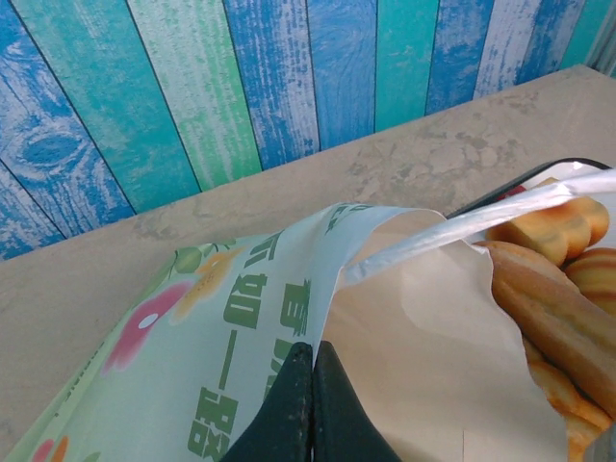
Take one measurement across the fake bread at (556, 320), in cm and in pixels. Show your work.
Real span: about 6.0 cm
Edge pixels: (534, 345), (582, 294)
Apparent span = sqrt((582 - 534)^2 + (345 - 294)^2) = 70 px
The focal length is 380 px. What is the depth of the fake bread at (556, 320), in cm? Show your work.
Depth = focal length * real span / apparent span = 380 * 6.0 / 70 = 32.6 cm
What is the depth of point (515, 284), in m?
0.328
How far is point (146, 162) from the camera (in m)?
0.483
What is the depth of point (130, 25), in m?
0.382
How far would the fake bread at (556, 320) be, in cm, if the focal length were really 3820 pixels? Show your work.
Depth = focal length * real span / apparent span = 3820 * 6.0 / 70 = 327.4 cm
